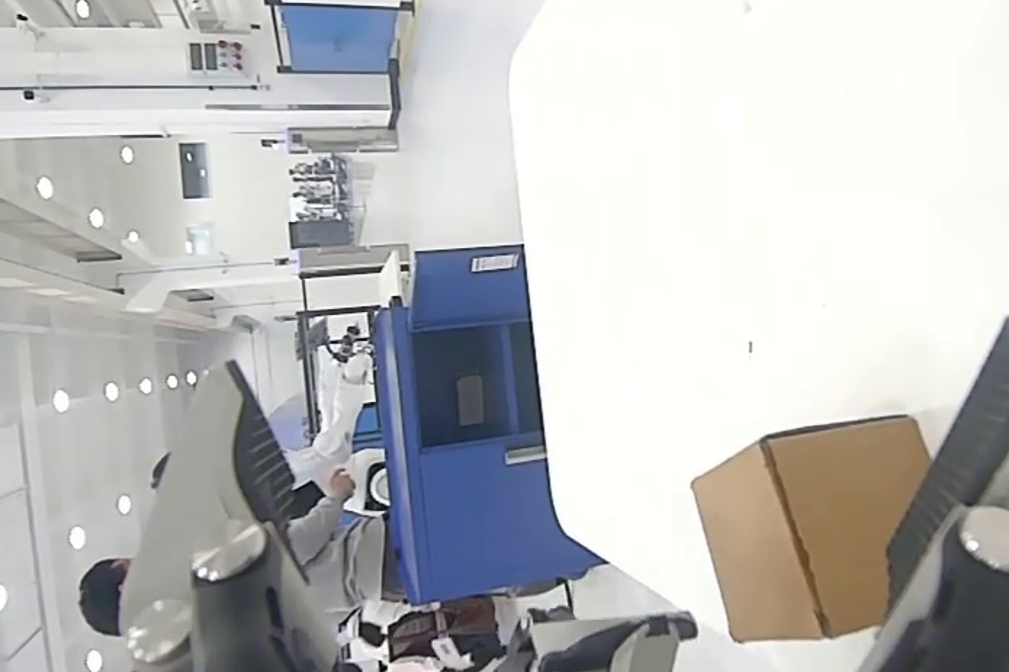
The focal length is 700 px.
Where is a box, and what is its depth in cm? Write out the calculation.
Pixel: (810, 530)
Edge pixels: (801, 428), (841, 636)
Span in the image = sqrt((841 - 801)^2 + (636 - 428)^2) = 212 px
Real span ≈ 8.5 cm
Distance = focal length * real span / span in the image = 700 * 8.5 / 212 = 28.1 cm
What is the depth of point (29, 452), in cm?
493.7
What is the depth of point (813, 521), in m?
0.291
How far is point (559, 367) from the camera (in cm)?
78.8
